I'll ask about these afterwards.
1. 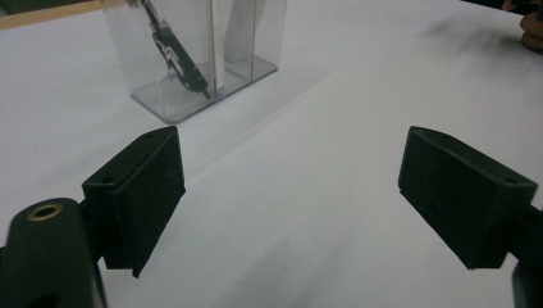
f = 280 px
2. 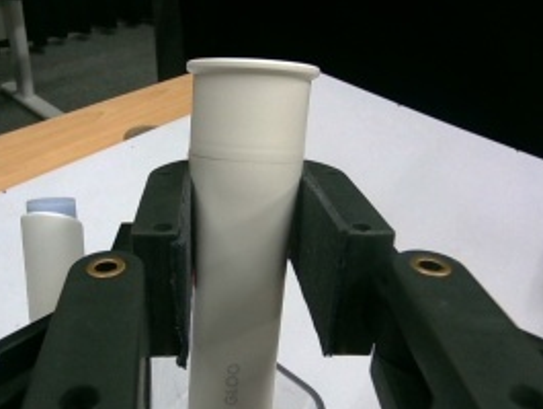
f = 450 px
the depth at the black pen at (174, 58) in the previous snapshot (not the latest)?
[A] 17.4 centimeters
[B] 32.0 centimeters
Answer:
[A]
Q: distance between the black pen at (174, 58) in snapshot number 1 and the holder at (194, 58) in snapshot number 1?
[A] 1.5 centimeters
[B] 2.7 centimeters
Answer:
[A]
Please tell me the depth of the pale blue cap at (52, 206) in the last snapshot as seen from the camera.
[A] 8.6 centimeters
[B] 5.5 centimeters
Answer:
[A]
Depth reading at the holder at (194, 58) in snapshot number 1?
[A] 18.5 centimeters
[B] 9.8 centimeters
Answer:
[A]
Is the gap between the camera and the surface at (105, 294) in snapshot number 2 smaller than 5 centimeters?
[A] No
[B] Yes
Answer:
[A]
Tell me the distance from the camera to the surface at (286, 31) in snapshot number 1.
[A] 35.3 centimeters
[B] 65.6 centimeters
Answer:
[A]
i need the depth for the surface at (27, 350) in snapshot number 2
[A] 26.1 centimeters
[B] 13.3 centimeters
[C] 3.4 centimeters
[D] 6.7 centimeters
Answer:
[D]
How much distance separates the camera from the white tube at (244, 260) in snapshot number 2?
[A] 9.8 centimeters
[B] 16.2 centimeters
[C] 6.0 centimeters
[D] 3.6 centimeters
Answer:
[A]
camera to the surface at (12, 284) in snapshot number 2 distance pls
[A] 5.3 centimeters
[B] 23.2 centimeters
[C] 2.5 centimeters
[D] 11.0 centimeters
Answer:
[B]
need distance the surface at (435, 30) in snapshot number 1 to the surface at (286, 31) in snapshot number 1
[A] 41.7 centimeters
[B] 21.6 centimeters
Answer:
[B]
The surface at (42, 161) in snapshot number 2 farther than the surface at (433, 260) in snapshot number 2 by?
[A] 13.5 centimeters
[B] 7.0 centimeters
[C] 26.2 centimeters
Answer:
[C]
